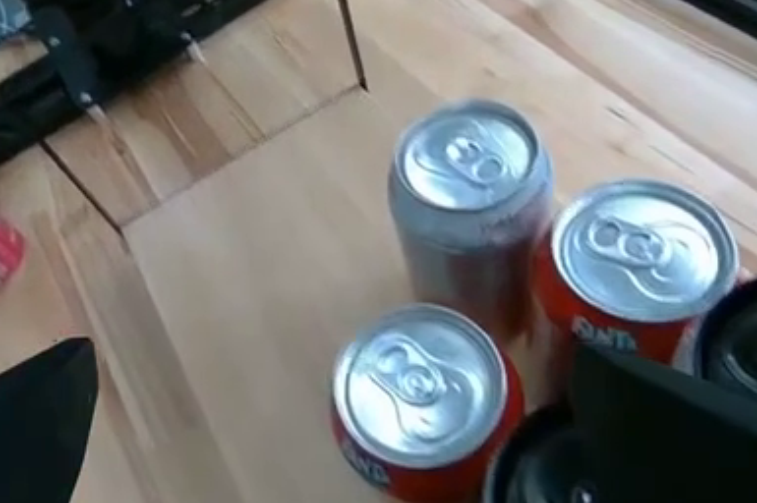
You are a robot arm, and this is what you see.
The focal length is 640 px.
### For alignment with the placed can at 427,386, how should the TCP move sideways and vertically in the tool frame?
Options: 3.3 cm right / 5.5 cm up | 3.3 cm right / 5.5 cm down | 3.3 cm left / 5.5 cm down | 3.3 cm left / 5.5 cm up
3.3 cm right / 5.5 cm down

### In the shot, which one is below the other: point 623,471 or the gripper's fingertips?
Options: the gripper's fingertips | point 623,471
point 623,471

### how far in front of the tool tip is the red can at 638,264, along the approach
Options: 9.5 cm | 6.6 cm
9.5 cm

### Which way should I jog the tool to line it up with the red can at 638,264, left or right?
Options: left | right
right

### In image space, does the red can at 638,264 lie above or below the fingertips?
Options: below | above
above

